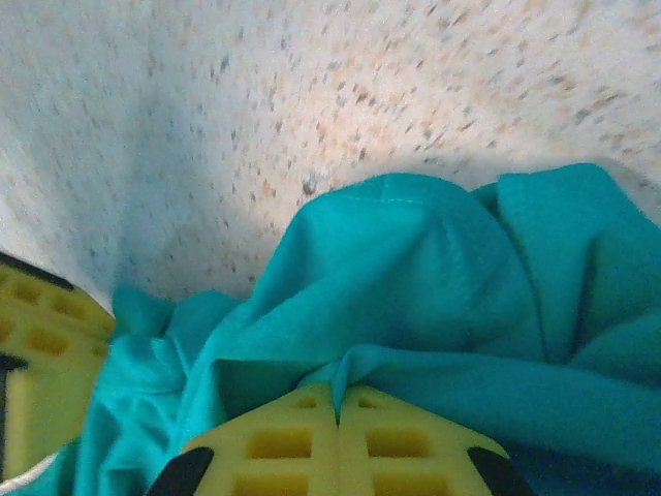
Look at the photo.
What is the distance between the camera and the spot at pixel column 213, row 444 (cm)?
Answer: 6.4 cm
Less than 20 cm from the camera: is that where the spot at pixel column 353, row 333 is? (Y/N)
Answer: Y
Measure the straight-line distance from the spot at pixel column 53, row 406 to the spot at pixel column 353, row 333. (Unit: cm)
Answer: 8.3 cm
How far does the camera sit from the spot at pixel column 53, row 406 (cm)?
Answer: 10.6 cm
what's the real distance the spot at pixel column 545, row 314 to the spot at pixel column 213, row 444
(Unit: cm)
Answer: 7.7 cm
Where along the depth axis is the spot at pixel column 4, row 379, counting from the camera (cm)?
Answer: 9.6 cm
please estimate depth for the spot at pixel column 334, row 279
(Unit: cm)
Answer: 9.6 cm
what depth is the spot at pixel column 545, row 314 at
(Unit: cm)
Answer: 9.5 cm
